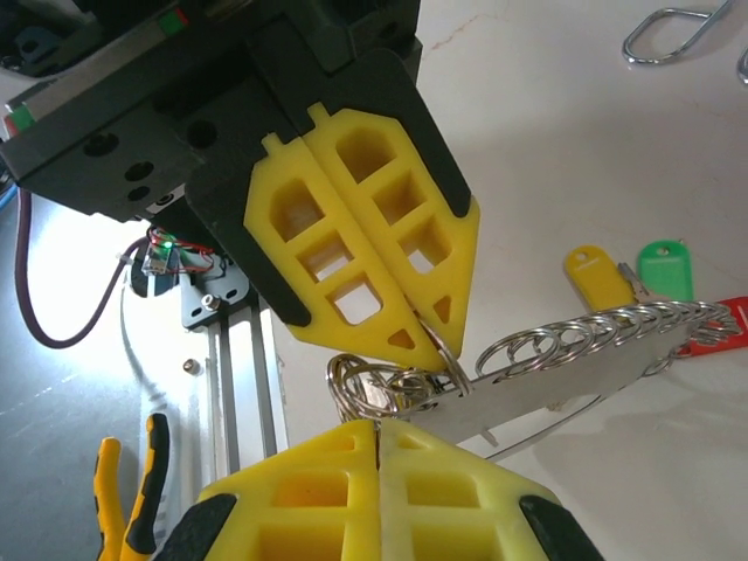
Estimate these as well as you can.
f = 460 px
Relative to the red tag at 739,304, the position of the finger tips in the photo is lower.
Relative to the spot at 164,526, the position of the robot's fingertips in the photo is higher.
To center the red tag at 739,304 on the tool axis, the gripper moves 16 cm right and 3 cm down.
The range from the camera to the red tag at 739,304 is 21 cm.
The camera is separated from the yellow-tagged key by 24 cm.
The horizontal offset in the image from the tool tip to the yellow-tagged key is 11 cm right.
